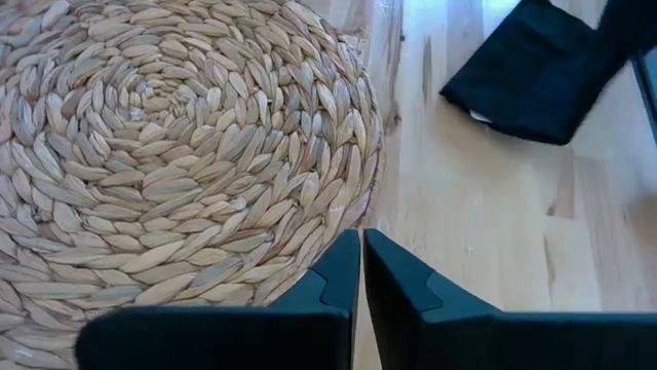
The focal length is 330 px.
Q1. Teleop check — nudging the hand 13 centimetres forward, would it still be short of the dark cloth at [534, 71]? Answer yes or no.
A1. Yes.

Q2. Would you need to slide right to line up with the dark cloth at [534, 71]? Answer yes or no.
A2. Yes.

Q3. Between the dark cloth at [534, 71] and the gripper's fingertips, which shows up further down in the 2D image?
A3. The gripper's fingertips.

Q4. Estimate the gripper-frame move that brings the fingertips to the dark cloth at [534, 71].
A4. Right 20.3 centimetres; up 5.2 centimetres; forward 27.3 centimetres.

